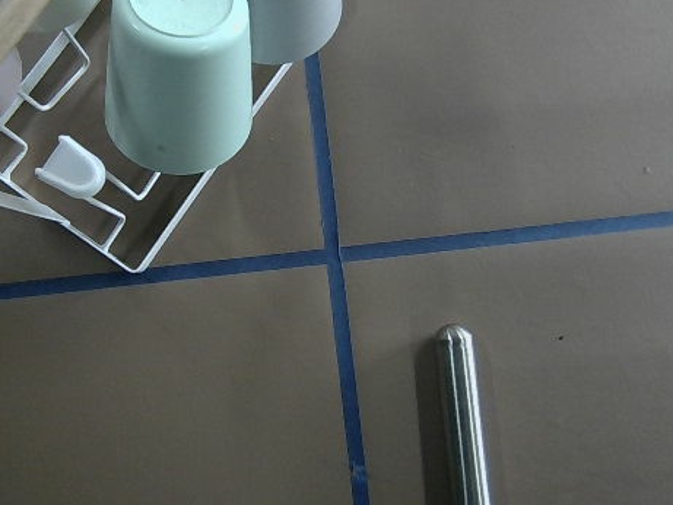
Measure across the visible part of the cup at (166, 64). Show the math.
Physical size ≈ 6.3 cm
Edges: (107, 64), (250, 64)
Size in the image = 250 - 107 = 143 px
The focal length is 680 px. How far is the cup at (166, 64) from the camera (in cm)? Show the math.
Depth = focal length × physical size / size in the image = 680 × 6.3 / 143 = 30.0 cm
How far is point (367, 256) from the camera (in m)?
0.429
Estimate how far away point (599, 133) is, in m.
0.435
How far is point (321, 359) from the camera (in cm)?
42.1
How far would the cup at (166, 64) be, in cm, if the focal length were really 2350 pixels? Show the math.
Depth = focal length × physical size / size in the image = 2350 × 6.3 / 143 = 103.5 cm
